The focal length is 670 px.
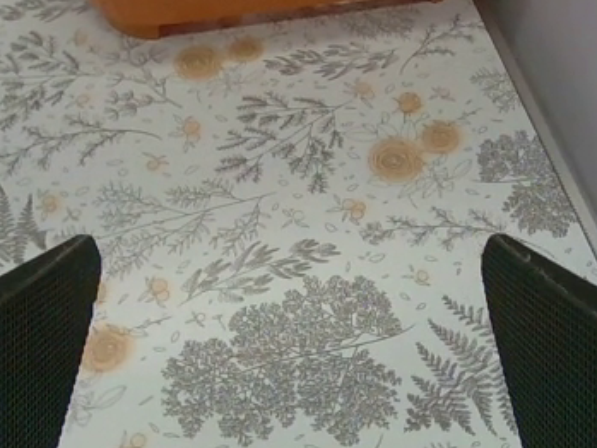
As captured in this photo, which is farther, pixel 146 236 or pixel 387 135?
pixel 387 135

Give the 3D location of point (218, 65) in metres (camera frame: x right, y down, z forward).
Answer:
(-0.066, -0.130, 0.542)

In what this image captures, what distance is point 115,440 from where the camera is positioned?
0.406m

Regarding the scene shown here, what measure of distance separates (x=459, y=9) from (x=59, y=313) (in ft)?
1.705

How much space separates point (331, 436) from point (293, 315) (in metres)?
0.078

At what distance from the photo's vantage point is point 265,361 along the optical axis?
1.401 ft

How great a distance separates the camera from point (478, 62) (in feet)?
1.769

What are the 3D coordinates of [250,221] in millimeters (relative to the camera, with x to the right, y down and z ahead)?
(-34, -3, 474)

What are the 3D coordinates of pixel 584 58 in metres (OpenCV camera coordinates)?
(0.207, -0.120, 0.477)

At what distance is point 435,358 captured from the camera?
16.82 inches

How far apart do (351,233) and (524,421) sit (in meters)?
0.343

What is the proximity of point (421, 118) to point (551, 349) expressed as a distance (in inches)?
16.47

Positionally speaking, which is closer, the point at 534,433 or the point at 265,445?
the point at 534,433

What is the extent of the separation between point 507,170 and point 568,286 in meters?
0.398

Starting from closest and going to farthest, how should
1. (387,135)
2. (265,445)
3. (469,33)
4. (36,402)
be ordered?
(36,402), (265,445), (387,135), (469,33)

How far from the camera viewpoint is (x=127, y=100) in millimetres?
526

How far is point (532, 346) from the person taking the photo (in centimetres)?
12.1

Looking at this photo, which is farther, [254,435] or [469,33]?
[469,33]

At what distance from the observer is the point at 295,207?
1.570 ft

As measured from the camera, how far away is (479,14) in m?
0.582

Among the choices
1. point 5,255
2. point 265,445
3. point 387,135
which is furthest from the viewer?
point 387,135

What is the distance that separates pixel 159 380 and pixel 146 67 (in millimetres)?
257

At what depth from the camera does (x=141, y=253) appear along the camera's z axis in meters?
0.462
